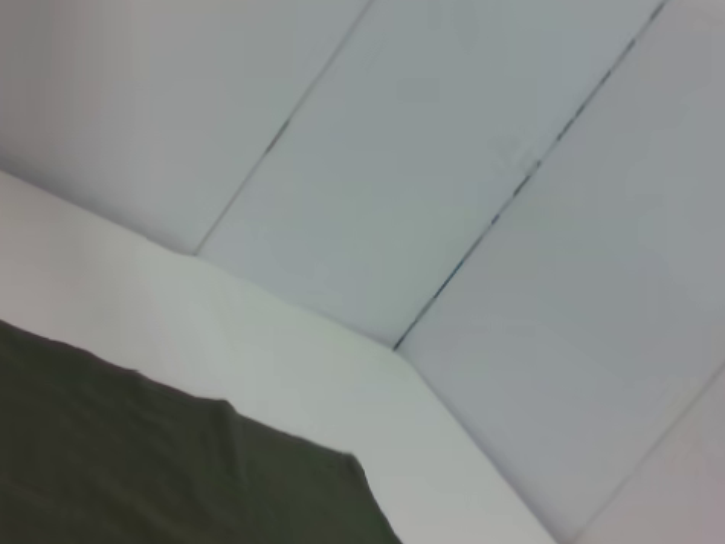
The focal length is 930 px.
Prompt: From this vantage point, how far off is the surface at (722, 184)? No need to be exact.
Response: 114 cm

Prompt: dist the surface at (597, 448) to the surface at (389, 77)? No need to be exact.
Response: 50 cm

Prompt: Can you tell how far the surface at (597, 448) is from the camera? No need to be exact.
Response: 112 cm

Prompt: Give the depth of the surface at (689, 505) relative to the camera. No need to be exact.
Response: 102 cm

